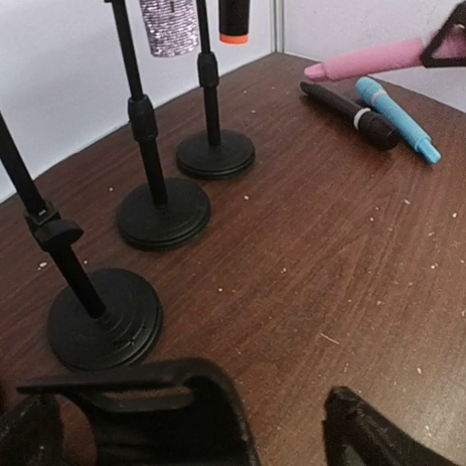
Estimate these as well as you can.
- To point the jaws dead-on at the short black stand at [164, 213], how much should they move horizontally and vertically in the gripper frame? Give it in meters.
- Left: 0.032 meters and down: 0.045 meters.
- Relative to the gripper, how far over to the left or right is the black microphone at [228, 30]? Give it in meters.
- Right: 0.036 meters.
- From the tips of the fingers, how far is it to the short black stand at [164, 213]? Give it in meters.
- About 0.289 meters.
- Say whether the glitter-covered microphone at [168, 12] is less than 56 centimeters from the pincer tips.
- Yes.
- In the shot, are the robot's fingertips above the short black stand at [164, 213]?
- No.
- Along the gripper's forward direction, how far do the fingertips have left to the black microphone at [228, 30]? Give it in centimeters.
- About 30.8 centimeters.
